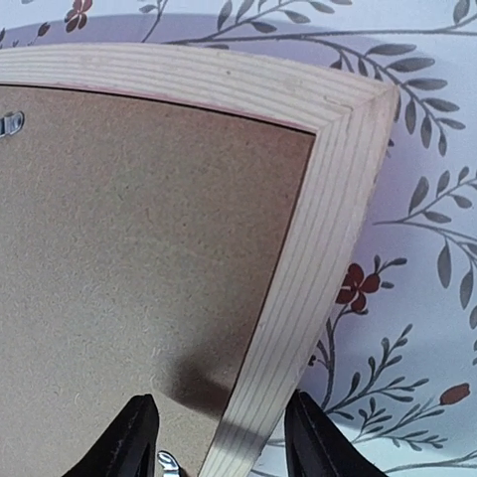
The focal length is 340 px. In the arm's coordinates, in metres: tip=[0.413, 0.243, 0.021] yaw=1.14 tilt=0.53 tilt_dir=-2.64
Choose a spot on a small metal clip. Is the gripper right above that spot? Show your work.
Small metal clip: pixel (12, 121)
Where the gripper would land: (222, 405)
Offset right in the image ~ -0.100 m
Offset up in the image ~ 0.100 m
Image right, in the arm's axes = (cos(yaw), sin(yaw)) = (cos(1.14), sin(1.14)) = (0.418, 0.909)
Image up, in the arm's axes = (-sin(yaw), cos(yaw)) = (-0.909, 0.418)
Move = offset right * image right + offset up * image up = -0.100 * (0.418, 0.909) + 0.100 * (-0.909, 0.418) = (-0.133, -0.049) m
Goal = tip + move = (0.413, 0.243) + (-0.133, -0.049) = (0.280, 0.194) m
Length of the move = sqrt((-0.133)**2 + (-0.049)**2) = 0.142 m
Lined up (within 0.02 m)? 0.142 >= 0.02, so no
